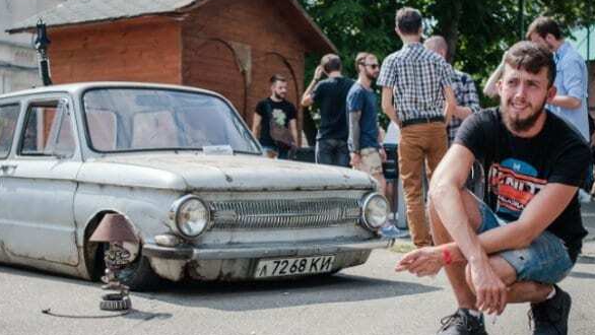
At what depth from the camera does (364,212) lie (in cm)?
728

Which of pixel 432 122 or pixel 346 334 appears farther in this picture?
pixel 432 122

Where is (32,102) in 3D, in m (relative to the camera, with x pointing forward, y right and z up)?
(8.30, -2.35, 0.58)

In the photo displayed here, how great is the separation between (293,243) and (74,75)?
9.38 m

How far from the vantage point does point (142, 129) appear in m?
7.64

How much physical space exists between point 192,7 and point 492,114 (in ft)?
31.4

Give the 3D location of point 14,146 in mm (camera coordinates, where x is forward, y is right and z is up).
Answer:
(8230, -2495, 183)

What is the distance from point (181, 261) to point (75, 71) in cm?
950

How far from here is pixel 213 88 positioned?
1466 cm

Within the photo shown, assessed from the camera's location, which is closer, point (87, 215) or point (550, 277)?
point (550, 277)

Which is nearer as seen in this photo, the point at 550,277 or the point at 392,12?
the point at 550,277

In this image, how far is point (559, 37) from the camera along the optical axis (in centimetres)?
802

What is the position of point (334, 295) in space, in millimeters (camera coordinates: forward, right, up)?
(6634, 261, -905)

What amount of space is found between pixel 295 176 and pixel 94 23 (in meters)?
8.57

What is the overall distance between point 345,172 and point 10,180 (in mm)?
2861

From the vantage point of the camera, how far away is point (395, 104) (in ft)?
28.9

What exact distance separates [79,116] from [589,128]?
4407 millimetres

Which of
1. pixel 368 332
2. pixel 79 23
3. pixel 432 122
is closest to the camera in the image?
pixel 368 332

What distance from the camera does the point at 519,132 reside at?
15.3 feet

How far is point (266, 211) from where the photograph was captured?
6.72m

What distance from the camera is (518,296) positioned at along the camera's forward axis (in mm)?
4443

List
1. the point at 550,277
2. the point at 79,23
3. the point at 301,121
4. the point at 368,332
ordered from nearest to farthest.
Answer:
1. the point at 550,277
2. the point at 368,332
3. the point at 79,23
4. the point at 301,121

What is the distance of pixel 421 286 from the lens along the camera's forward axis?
23.3 ft
